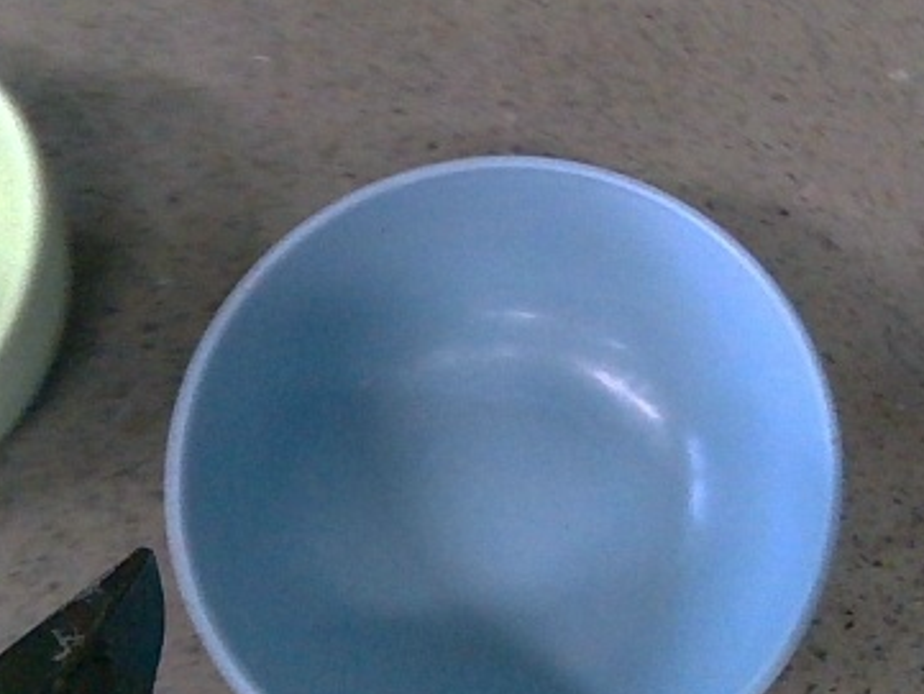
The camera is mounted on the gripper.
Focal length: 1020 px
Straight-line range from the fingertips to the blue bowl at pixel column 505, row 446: 157 millimeters.
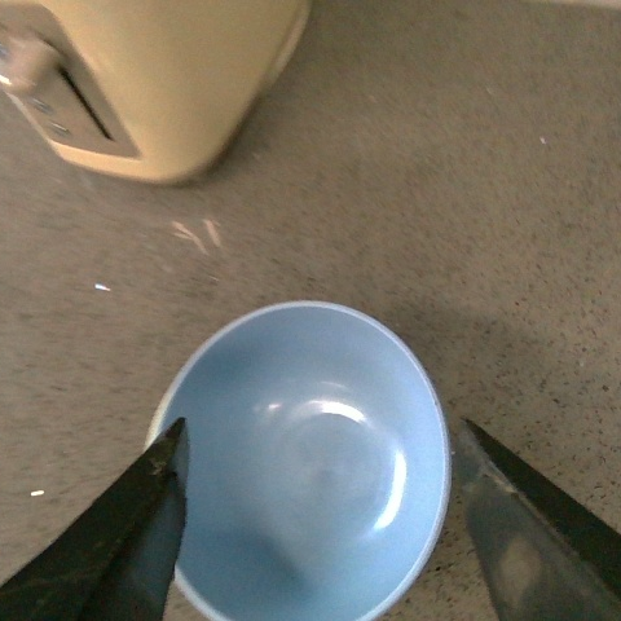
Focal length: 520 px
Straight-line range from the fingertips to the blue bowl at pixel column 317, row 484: 173 millimeters.
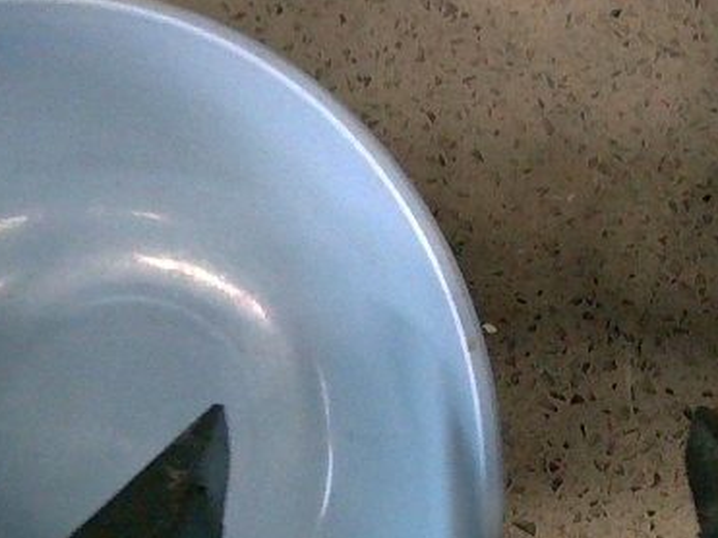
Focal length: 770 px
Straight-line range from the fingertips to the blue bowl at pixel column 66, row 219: 82 millimeters.
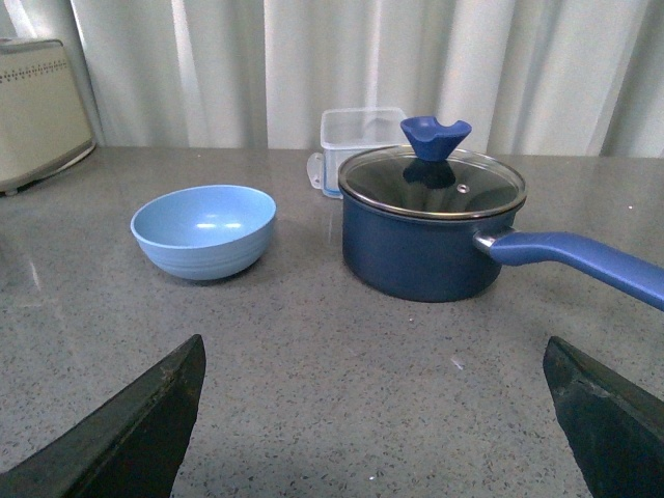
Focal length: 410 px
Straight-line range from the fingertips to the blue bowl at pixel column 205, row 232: 381 millimeters.
